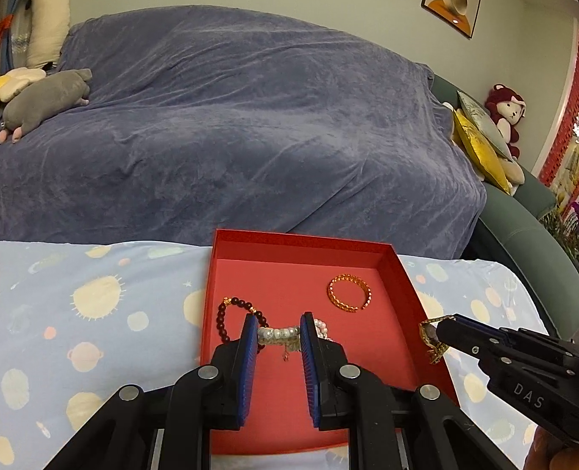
- Please report the distance between the lens and the shallow red cardboard box near <393, 290>.
1: 7.6 centimetres
2: 33.2 centimetres
3: 3.6 centimetres
4: 15.9 centimetres
- 2
- What's nearer the camera in this picture, the surface at <121, 122> or the surface at <460, 319>?
1: the surface at <460, 319>
2: the surface at <121, 122>
- 1
- Based on this photo, what's the distance between the surface at <460, 319> and the shallow red cardboard box near <393, 290>?
1: 5.2 centimetres
2: 2.9 centimetres
3: 9.5 centimetres
4: 17.4 centimetres
- 4
